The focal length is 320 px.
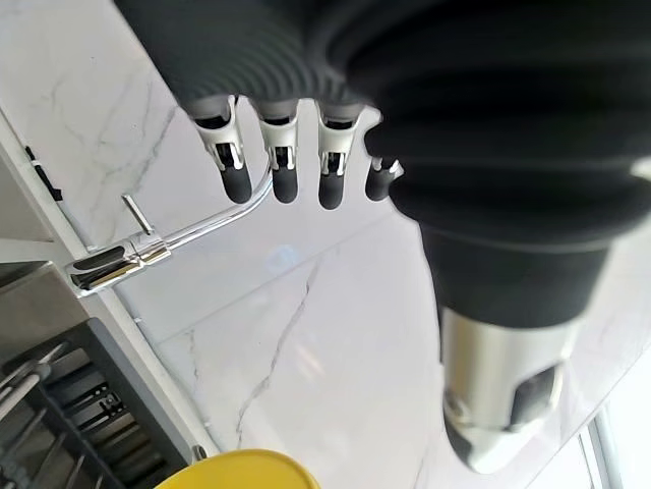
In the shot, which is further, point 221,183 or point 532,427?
point 221,183

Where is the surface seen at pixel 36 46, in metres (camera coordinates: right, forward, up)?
(-0.410, 0.440, 0.305)

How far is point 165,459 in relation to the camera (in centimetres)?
37.3

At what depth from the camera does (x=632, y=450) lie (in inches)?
38.08

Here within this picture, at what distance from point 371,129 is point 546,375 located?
0.203ft

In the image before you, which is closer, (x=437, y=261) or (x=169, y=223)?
(x=437, y=261)

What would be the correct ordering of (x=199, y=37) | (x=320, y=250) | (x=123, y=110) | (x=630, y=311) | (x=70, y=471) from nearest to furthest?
(x=199, y=37), (x=70, y=471), (x=123, y=110), (x=320, y=250), (x=630, y=311)

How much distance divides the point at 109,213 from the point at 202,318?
0.215m

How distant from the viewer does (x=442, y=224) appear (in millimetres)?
62

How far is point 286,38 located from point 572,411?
1199mm

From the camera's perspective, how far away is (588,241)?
0.168ft

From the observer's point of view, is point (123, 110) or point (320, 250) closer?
point (123, 110)

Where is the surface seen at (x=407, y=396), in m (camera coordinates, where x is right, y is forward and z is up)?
(0.175, 0.719, -0.300)

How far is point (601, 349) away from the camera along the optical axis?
946 mm

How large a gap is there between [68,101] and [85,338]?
1.163 ft

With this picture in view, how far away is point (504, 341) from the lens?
0.205 ft

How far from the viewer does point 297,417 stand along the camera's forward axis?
625mm

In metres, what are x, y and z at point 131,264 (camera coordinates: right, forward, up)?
(-0.231, 0.374, -0.001)

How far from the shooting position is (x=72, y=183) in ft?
1.528

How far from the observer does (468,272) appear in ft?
0.207

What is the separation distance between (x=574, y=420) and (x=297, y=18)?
1227mm

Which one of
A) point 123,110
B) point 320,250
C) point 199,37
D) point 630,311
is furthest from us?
point 630,311

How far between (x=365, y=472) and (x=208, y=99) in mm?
780
